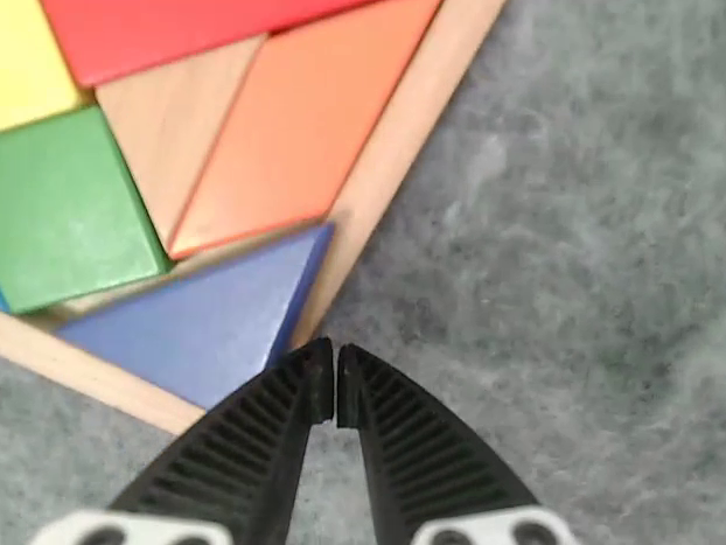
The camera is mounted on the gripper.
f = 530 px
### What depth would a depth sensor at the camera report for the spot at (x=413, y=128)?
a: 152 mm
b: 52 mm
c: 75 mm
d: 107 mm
d

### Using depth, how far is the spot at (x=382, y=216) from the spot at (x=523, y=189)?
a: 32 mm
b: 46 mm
a

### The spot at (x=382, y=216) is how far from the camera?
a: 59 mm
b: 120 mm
b

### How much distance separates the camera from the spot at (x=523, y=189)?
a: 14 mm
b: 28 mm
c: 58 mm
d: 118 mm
d

